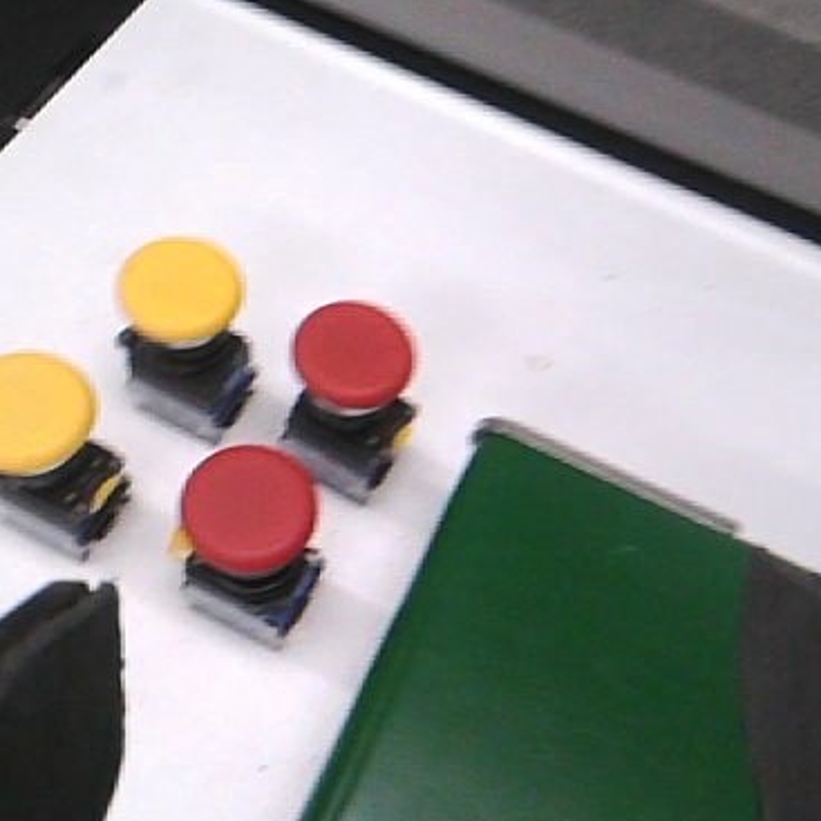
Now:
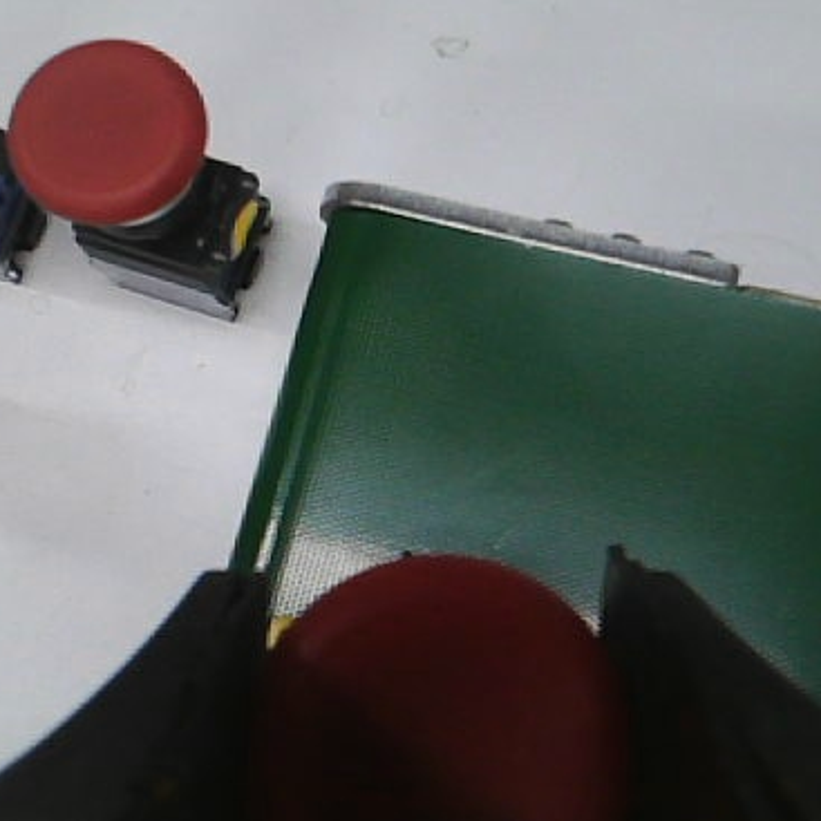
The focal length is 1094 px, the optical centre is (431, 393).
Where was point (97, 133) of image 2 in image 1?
[349, 353]
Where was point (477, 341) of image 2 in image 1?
[563, 531]
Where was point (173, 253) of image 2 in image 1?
[352, 444]
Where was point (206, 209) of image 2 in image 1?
[381, 420]
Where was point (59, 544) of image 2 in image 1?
[202, 635]
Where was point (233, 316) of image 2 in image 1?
[365, 503]
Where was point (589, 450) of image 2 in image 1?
[625, 615]
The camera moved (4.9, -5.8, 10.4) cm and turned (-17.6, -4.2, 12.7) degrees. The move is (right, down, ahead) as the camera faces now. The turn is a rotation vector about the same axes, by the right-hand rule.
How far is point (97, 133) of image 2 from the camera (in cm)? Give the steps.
Same point in image 1: (349, 353)
Lens distortion: small
Corrected for the turn = (349, 353) rotated by (17.6, 4.2, -12.7) degrees = (381, 17)
Shift in x = 381 - 97 = 284 px
Pixels from centre = 381 - 431 = -50 px
Depth = (focal length * move right - pixels from centre * move ahead) / shift = (1094 * 4.9 - (-50) * 10.4) / 284 = (5360.6 - (-520)) / 284 = 5880.6 / 284 = 20.7 cm
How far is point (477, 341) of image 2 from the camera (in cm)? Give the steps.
Same point in image 1: (563, 531)
Lens distortion: small
Corrected for the turn = (563, 531) rotated by (17.6, 4.2, -12.7) degrees = (637, 152)
Shift in y = 152 - 341 = -189 px
Pixels from centre = 152 - 393 = -241 px
Depth = (focal length * move down - pixels from centre * move ahead) / shift = (1094 * (-5.8) - (-241) * 10.4) / (-189) = (-6345.2 - (-2506.4)) / (-189) = -3838.8 / (-189) = 20.3 cm
